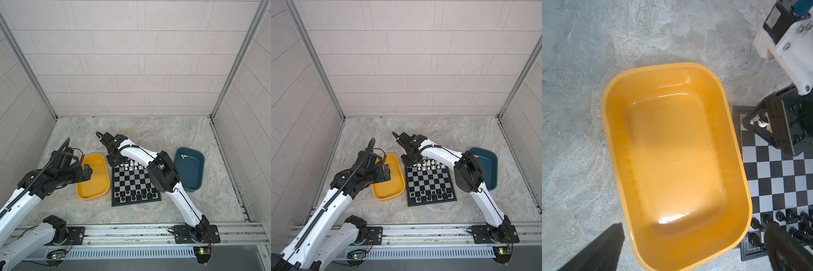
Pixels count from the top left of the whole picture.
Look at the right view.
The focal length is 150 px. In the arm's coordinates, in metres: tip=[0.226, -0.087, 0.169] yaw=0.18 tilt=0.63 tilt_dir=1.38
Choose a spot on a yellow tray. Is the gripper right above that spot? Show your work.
Yellow tray: at (607, 117)
Going straight down, the gripper lands at: (667, 189)
Error right in the image ≈ -0.077 m
Error up in the image ≈ 0.089 m
Image right, in the arm's axes = (cos(yaw), sin(yaw)) = (cos(0.18), sin(0.18)) = (0.984, 0.179)
Image up, in the arm's axes = (-sin(yaw), cos(yaw)) = (-0.179, 0.984)
Move = error right * image right + error up * image up = -0.077 * (0.984, 0.179) + 0.089 * (-0.179, 0.984) = (-0.092, 0.074) m
New position = tip + move = (0.226, -0.087) + (-0.092, 0.074) = (0.134, -0.013) m
Length of the move = sqrt((-0.092)^2 + 0.074^2) = 0.118 m
Lined up (within 0.02 m)? 0.118 >= 0.02, so no
